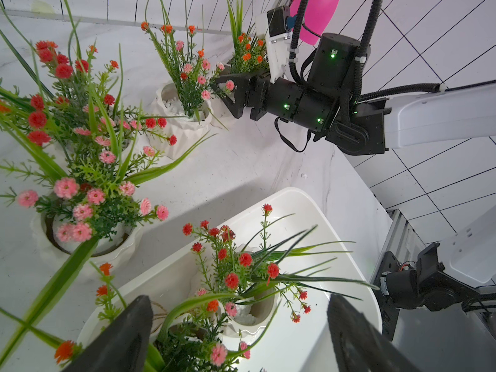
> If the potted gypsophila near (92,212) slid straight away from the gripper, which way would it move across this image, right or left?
Left
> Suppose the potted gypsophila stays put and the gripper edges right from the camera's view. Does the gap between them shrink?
No
